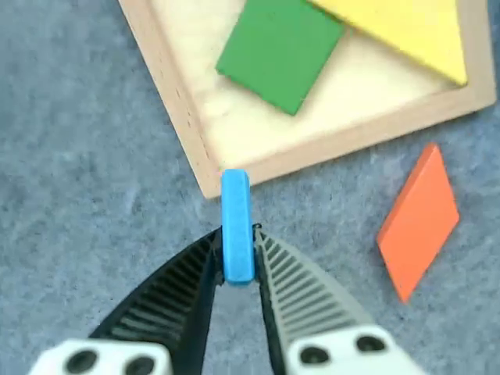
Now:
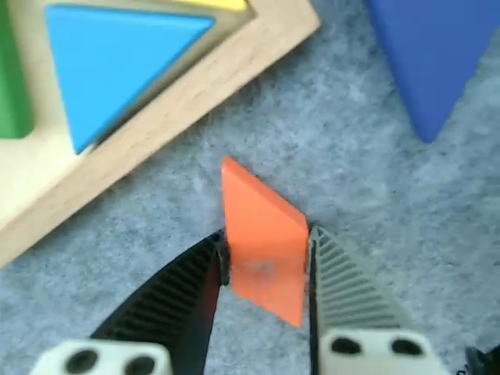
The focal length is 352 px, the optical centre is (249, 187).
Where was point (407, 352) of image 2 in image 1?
on the gripper
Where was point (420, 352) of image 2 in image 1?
on the gripper
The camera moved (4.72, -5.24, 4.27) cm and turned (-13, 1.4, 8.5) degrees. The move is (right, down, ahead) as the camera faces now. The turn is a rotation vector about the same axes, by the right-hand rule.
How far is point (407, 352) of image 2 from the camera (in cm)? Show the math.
Same point in image 1: it moves with the camera, so can't triangulate
Depth ≈ 7.4 cm
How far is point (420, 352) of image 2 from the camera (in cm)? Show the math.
Same point in image 1: it moves with the camera, so can't triangulate
Depth ≈ 7.2 cm
